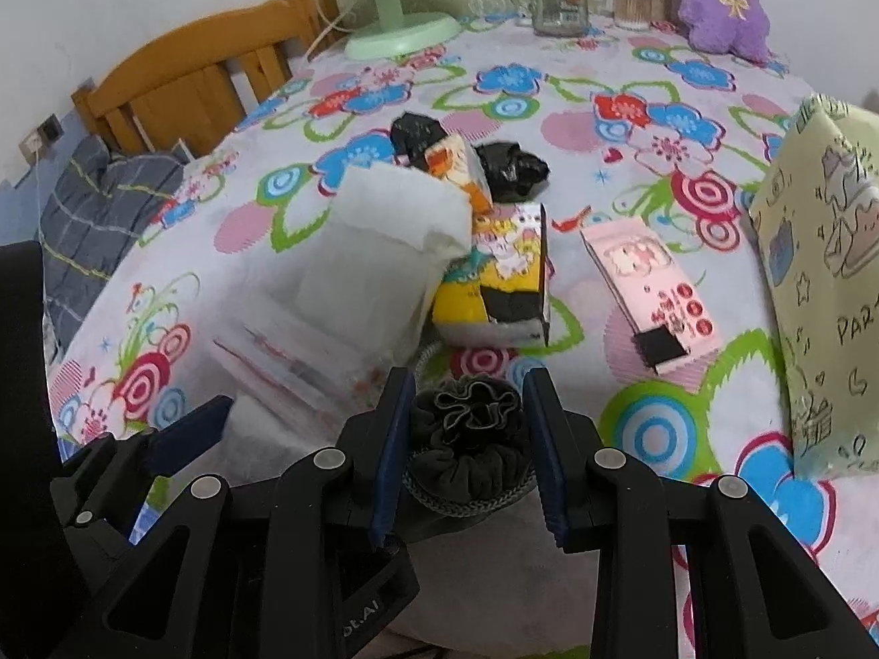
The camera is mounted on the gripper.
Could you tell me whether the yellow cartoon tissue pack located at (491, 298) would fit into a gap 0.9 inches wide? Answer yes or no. No
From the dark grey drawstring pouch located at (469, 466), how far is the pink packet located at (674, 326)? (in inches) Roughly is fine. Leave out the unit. 5
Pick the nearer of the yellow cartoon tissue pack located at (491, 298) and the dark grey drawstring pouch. dark grey drawstring pouch
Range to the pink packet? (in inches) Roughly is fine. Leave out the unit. 7
